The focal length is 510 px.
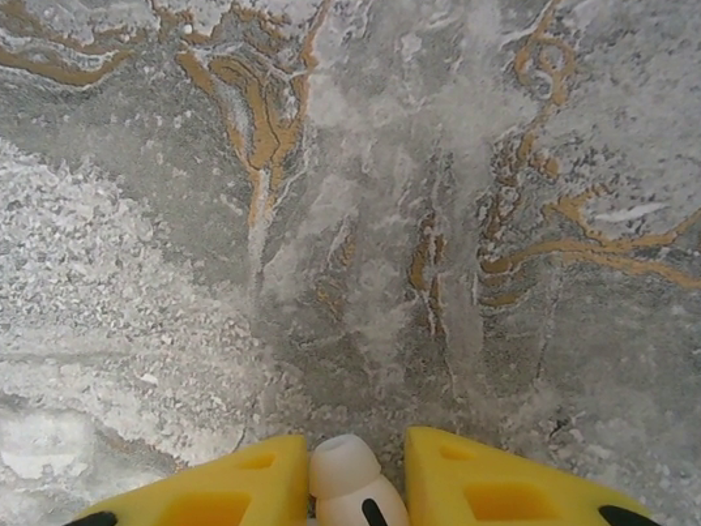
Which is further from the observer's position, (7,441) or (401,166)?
(7,441)

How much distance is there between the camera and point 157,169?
0.098 m

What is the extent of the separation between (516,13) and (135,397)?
0.333 ft

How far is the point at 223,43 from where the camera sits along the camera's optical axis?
9.4 centimetres

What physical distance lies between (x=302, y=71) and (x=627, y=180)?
5.9 cm

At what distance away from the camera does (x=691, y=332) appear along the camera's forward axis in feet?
0.275

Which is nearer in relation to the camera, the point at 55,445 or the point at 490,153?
the point at 490,153

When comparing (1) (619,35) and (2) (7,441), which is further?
(2) (7,441)

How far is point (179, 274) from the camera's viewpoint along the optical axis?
0.327 feet

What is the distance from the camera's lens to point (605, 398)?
0.286ft

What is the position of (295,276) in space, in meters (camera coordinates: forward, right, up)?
(0.095, -0.010, -0.002)

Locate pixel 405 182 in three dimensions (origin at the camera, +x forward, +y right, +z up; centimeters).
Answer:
(9.0, 1.0, 1.4)

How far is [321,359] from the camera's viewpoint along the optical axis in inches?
3.78

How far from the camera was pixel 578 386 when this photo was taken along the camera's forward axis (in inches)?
3.46

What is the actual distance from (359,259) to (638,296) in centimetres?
4.8

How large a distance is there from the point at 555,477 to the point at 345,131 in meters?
0.065

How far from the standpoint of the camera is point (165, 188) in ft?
0.323

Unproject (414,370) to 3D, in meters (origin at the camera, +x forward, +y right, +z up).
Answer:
(0.093, 0.012, -0.019)

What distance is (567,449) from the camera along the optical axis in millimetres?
89

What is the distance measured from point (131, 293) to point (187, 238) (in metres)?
0.017

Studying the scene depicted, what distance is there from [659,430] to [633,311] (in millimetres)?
21
